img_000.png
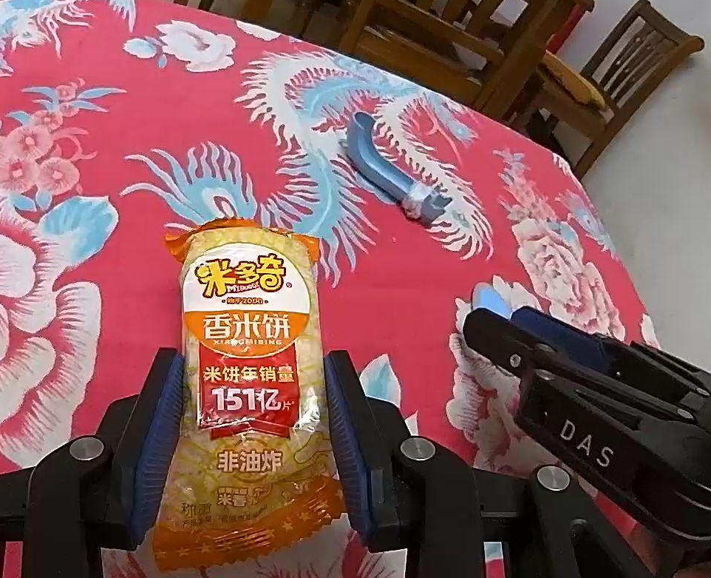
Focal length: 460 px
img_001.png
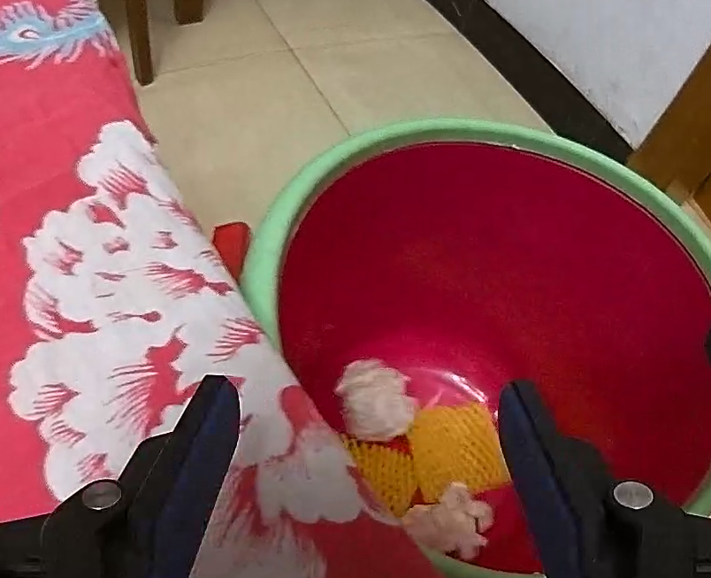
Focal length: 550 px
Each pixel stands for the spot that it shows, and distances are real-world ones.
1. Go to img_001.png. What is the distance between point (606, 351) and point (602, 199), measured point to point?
Straight line: 0.110 m.
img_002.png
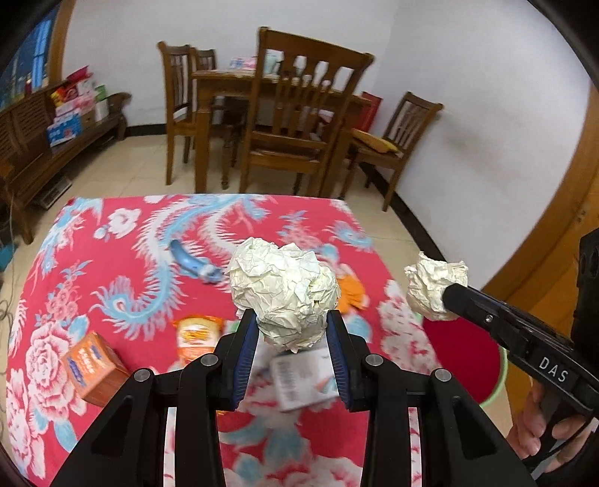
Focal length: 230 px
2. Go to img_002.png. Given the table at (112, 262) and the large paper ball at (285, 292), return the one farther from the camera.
The table is the farther one.
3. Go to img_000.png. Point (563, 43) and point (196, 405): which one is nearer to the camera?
Point (196, 405), it seems.
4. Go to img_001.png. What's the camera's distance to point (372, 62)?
Around 1.181 m.
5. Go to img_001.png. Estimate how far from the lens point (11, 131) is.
That's 0.191 m.
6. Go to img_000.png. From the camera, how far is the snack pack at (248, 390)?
0.109 m.
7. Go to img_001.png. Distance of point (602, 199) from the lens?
Around 0.297 m.
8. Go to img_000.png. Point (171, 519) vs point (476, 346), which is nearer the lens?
Point (171, 519) sits closer.
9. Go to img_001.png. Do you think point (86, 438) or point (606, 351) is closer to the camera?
Point (86, 438), by the look of it.
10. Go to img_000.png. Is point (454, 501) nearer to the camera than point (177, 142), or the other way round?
Pretty sure it's point (454, 501).
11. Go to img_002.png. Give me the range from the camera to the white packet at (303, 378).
Close to 0.182 m.
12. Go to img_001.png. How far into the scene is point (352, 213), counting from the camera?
Its depth is about 0.286 m.
